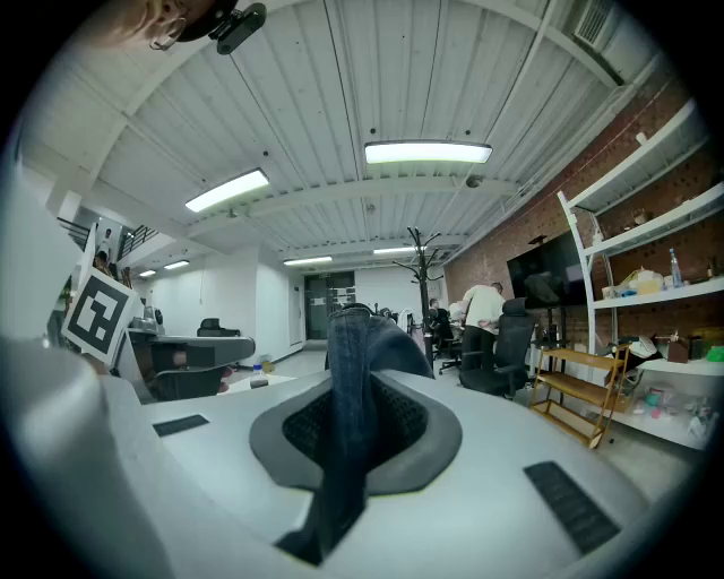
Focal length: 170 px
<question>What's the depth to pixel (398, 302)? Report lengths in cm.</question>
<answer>495.1 centimeters</answer>
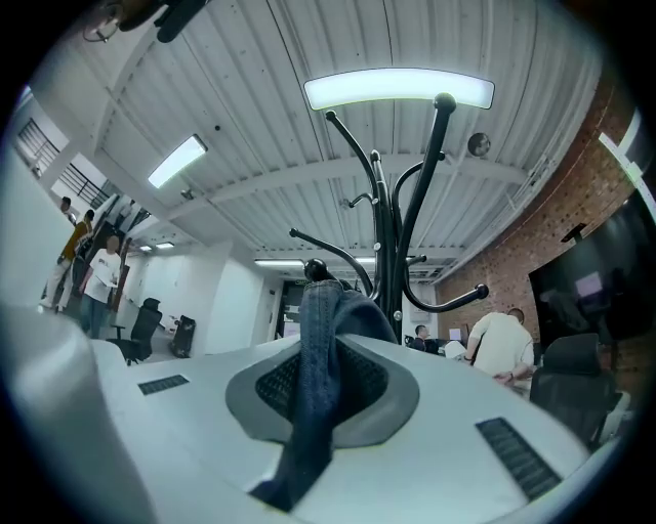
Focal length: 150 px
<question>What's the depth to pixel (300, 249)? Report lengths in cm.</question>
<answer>362.7 centimeters</answer>
